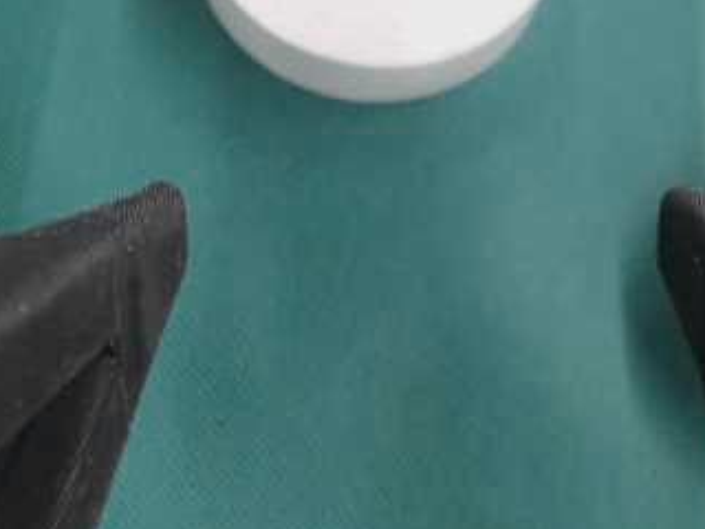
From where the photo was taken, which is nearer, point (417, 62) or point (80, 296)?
point (80, 296)

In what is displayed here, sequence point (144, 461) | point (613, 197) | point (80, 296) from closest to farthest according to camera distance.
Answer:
1. point (80, 296)
2. point (144, 461)
3. point (613, 197)

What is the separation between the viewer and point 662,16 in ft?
0.954

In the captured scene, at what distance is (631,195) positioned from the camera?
0.279 m

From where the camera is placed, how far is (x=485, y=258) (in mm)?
273

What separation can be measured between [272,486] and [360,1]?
9.2 cm

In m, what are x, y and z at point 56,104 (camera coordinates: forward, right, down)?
(0.273, -0.058, -0.031)

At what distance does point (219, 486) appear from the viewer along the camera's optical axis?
0.257 meters

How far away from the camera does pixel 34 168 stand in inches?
10.60

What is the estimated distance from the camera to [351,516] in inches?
10.14

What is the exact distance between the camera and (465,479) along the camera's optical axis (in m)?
0.261

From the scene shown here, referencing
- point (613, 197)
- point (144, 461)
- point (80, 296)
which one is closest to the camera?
point (80, 296)

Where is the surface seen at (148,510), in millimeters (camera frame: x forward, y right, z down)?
(254, -36, 44)

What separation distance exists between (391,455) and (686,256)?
10.9 centimetres

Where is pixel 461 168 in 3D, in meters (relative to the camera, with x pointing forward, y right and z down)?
(0.278, 0.022, -0.019)

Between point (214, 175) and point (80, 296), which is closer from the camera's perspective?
point (80, 296)

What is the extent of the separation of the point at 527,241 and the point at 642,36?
0.171ft

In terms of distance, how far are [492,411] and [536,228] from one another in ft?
0.123

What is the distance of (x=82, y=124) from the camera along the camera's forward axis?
27.2 centimetres

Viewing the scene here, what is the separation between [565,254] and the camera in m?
0.275

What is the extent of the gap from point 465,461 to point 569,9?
0.316ft

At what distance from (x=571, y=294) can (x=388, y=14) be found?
0.065 meters
